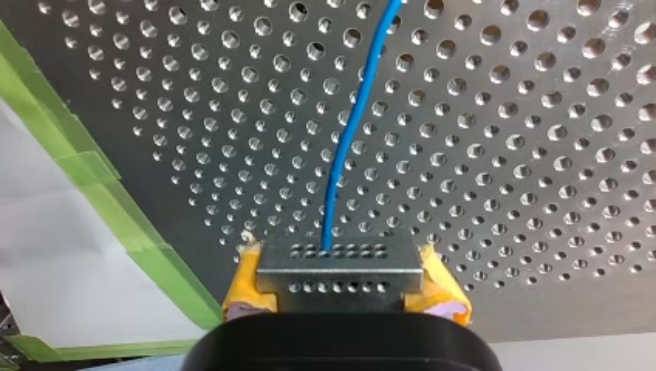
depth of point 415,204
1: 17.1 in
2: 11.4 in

2

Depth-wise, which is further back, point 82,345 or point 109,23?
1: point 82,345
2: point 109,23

1

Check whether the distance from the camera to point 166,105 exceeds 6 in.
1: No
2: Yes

2

